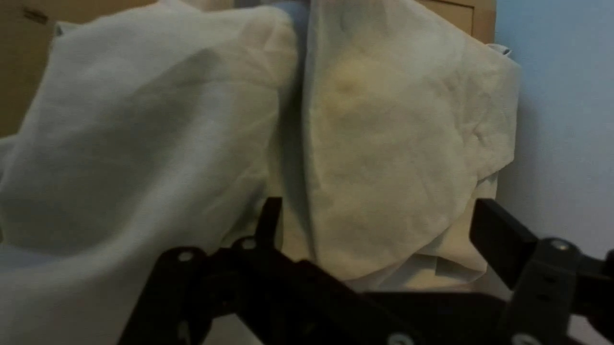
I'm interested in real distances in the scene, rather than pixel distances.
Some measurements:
[request] What's the as-the-crow-flies distance from pixel (409, 176) to pixel (274, 152)? Roughly is fine. Write numbers in words.
[reply] eighty-nine millimetres
[request] What's the as-the-crow-flies distance from pixel (291, 211) to pixel (408, 323)? Roughly is fine. Write numbers in words.
[reply] ninety-eight millimetres
[request] What's the as-the-crow-flies distance from pixel (426, 194) to pixel (85, 165)? Roughly is fine. Write numbers in words.
[reply] one hundred eighty-two millimetres
